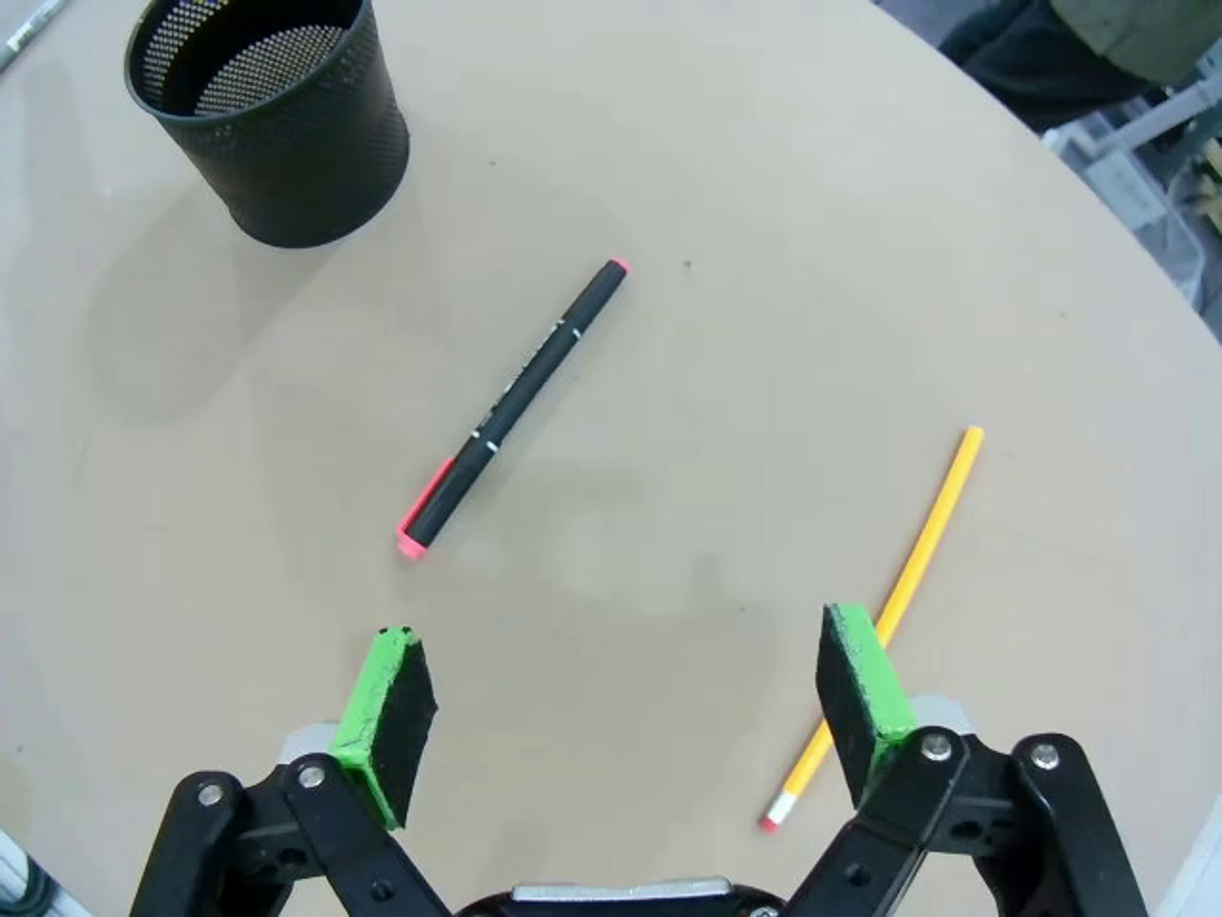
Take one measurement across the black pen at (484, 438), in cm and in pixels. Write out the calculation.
True span ≈ 13.0 cm
Opposite edges: (402, 552), (613, 261)
Span in the image = √((613 - 402)² + (552 - 261)²) = 359 px
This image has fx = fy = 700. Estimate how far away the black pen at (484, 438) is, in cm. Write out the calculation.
Depth = focal length × true span / span in the image = 700 × 13.0 / 359 = 25.3 cm
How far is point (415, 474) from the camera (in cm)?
24.1
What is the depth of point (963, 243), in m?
0.281
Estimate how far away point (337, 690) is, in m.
0.230
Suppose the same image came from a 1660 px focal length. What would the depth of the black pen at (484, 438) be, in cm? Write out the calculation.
Depth = focal length × true span / span in the image = 1660 × 13.0 / 359 = 60.1 cm
